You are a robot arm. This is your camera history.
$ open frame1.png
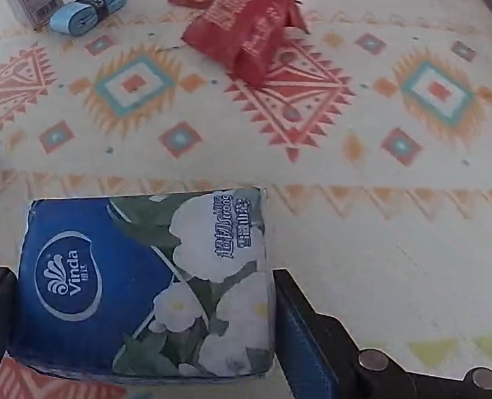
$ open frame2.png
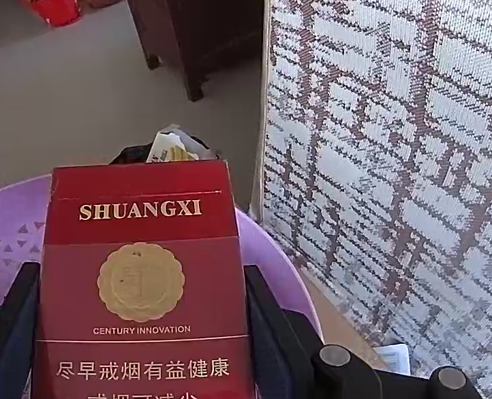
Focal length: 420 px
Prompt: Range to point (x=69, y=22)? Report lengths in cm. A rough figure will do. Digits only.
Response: 222

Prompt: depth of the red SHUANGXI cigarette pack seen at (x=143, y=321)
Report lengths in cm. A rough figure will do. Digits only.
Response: 10

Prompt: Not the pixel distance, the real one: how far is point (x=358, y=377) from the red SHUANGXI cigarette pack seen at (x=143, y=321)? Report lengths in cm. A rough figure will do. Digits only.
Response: 5

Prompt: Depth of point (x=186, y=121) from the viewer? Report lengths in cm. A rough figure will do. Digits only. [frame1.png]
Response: 22

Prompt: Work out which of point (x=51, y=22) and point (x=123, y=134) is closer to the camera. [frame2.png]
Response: point (x=123, y=134)

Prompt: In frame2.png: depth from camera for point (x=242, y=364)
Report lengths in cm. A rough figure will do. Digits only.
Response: 10

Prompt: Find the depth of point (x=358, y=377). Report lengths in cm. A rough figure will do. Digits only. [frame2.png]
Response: 8

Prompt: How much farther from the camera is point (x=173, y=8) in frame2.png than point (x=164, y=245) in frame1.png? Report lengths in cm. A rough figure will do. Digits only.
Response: 114

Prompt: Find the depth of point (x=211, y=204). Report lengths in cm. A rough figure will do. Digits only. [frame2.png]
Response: 12

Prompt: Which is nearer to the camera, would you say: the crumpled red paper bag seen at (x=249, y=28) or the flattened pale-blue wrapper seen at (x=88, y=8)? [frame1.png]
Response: crumpled red paper bag

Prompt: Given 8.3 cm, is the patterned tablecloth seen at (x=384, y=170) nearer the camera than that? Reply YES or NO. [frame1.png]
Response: NO

